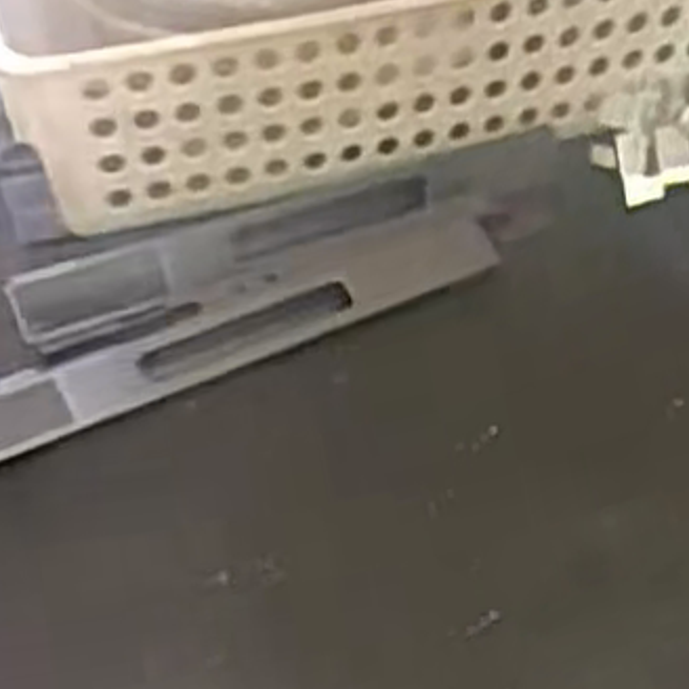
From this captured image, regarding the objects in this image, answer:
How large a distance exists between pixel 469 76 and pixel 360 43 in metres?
0.05

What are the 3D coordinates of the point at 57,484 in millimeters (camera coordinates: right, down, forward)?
(-89, 44, 434)

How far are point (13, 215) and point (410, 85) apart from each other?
0.15m

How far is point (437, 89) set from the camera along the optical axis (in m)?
0.51

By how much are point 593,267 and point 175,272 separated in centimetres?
15.2

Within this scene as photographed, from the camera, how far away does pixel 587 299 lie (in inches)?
19.24

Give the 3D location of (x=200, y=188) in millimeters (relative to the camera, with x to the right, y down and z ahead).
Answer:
(-51, -57, 511)

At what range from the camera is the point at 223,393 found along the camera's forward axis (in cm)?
45.9

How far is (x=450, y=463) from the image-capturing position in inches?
17.55

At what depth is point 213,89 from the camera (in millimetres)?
477

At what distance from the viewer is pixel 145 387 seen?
1.483ft

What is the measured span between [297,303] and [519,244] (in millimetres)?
91

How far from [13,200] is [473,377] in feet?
0.62

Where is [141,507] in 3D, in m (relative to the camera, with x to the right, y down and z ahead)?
(-0.063, 0.051, 0.432)

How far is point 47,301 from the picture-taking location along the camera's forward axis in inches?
18.96

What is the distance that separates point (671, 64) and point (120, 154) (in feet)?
0.71

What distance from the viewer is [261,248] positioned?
19.41 inches

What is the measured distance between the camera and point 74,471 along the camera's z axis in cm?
43.7
